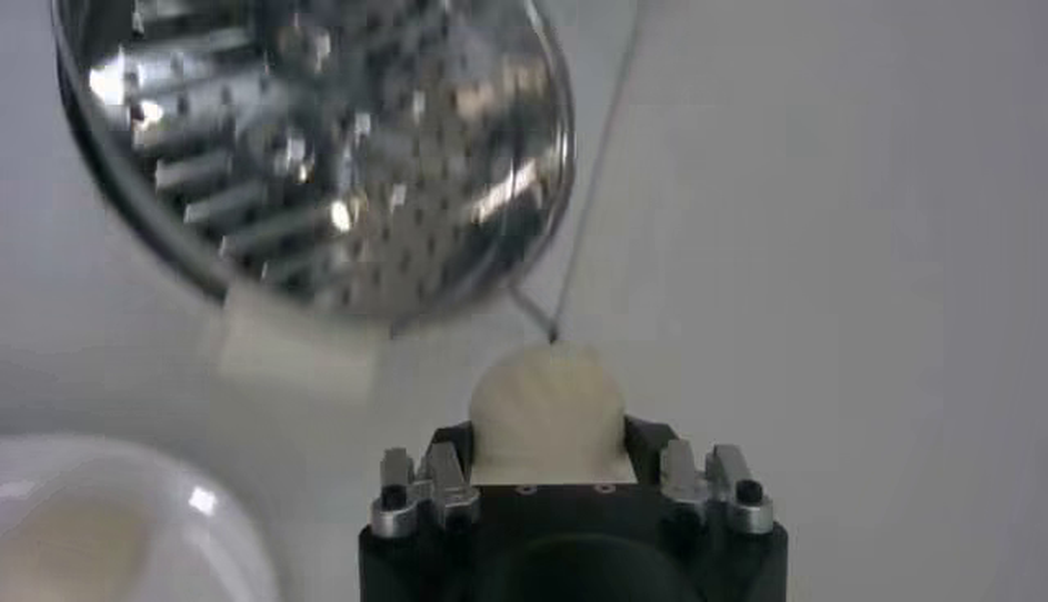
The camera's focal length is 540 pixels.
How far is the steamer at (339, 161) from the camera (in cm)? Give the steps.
Physical size ≈ 28.6 cm
Edges: (87, 161), (573, 161)
Size in pixels = 573 - 87 = 486 px
Depth = focal length · physical size / size in pixels = 540 · 28.6 / 486 = 31.8 cm
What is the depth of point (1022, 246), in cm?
35.5
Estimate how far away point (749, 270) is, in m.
0.503
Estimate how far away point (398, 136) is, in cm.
38.9
